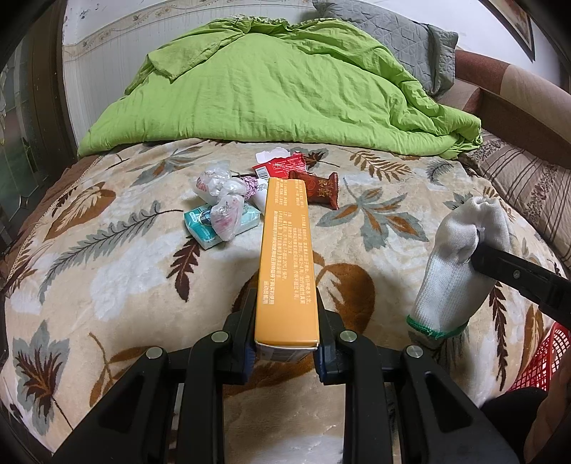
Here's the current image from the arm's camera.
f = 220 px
Seen from the camera, the leaf-patterned bed at x=107, y=271 lies at a depth of 7.2 inches.
In the comparison between the green duvet at x=278, y=89 and pixel x=453, y=355, the closer to the camera is pixel x=453, y=355.
Pixel x=253, y=89 sits 17.3 inches from the camera.
From where the picture was taken, pixel x=165, y=333 is about 5.7 inches away.
The image puts pixel x=239, y=225 at a depth of 8.7 inches.
The camera sees pixel x=164, y=139 at a depth of 17.1 inches.
distance from the leaf-patterned bed at x=107, y=271 to the green duvet at x=278, y=89 is roughly 21.4 inches
